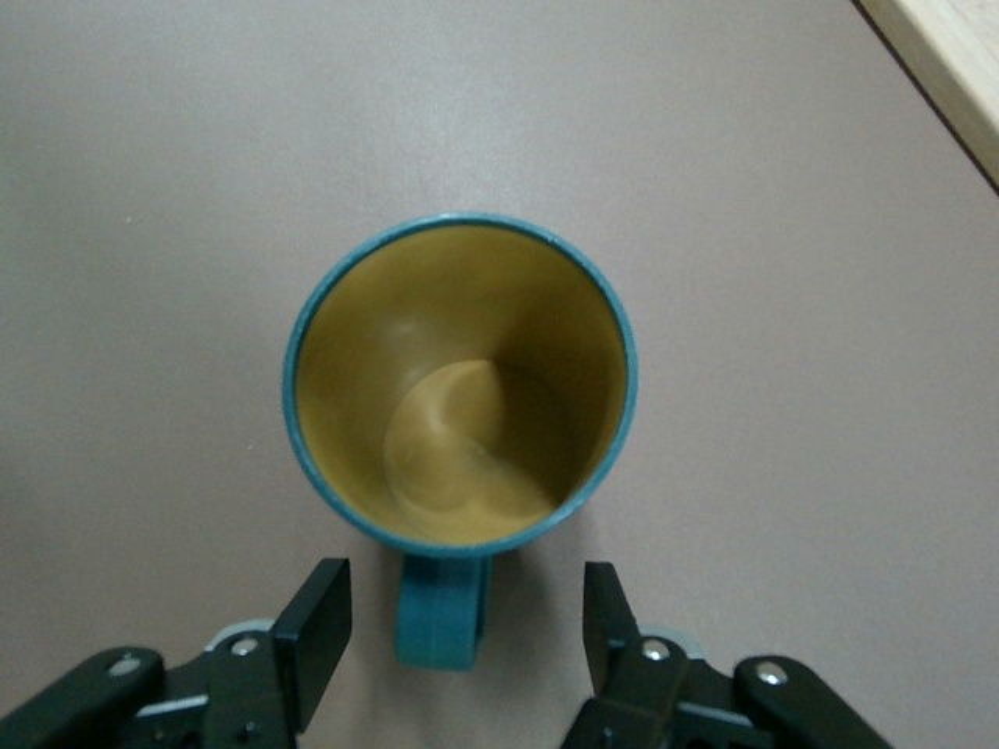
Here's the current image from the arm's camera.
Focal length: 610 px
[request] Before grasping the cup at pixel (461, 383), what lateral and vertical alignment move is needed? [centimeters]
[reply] Left: 0.6 cm, then up: 5.5 cm
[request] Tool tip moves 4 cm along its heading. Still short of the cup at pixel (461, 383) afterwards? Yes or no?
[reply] Yes
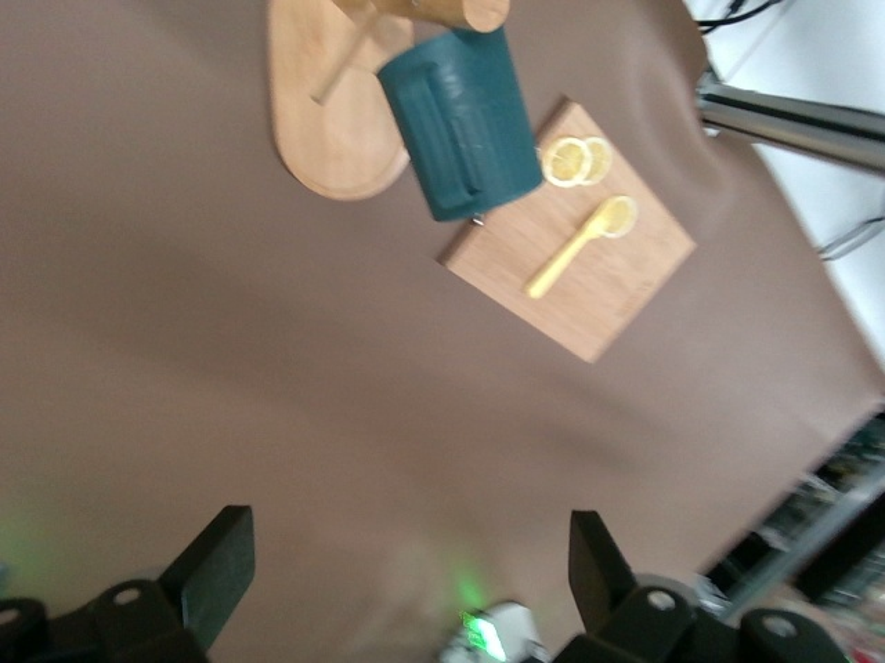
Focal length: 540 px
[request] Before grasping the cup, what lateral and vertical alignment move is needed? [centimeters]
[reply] Right: 1.8 cm, then up: 16.7 cm
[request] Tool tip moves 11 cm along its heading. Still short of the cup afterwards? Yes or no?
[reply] Yes
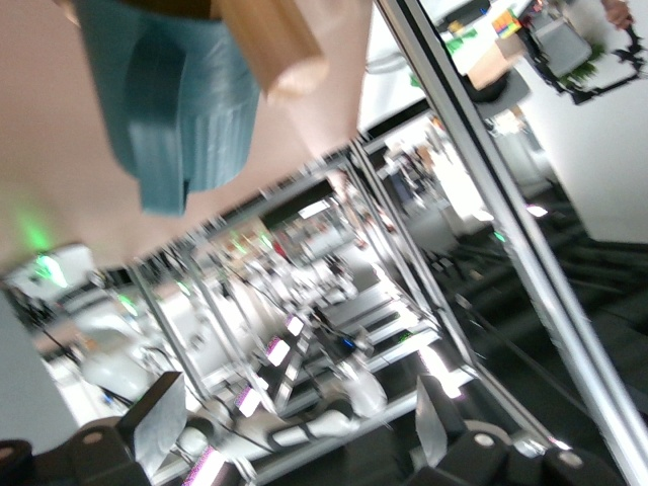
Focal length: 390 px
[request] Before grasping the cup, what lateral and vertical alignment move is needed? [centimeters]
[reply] Left: 4.7 cm, then up: 11.7 cm
